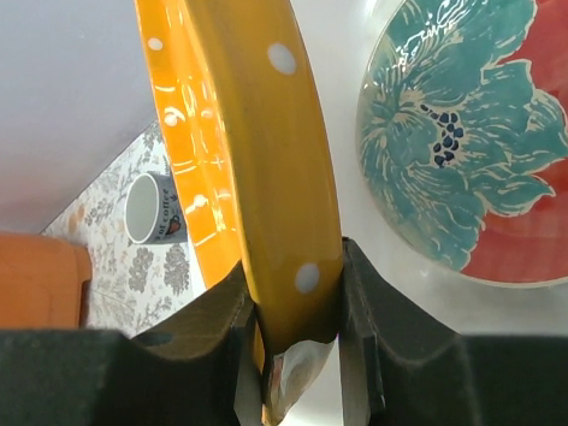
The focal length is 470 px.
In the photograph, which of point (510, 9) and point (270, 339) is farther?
point (510, 9)

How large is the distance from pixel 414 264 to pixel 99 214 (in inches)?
22.29

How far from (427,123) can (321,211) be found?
0.236 meters

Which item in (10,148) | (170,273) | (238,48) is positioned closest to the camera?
(238,48)

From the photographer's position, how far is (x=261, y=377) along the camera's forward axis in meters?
0.116

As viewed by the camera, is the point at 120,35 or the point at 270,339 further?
the point at 120,35

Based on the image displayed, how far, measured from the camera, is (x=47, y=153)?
0.683 m

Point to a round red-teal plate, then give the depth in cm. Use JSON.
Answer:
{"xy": [526, 100], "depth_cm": 27.2}

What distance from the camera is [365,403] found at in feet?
0.253

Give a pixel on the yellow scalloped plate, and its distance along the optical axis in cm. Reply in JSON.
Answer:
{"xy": [249, 100], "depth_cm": 9.6}

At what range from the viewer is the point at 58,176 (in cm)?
75.4

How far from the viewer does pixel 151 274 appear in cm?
61.8

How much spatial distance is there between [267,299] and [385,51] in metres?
0.277

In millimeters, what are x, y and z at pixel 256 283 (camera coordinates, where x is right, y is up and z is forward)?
(-6, -15, 101)

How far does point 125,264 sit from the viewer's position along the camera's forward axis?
67.1cm

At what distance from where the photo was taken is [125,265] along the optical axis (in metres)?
0.672

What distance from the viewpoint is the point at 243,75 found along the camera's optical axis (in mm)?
96

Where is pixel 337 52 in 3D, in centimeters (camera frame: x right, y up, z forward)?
(4.2, 12.7, 36.6)

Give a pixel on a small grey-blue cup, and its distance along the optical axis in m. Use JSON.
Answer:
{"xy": [153, 207], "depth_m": 0.468}

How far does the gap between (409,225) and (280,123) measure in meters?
0.229
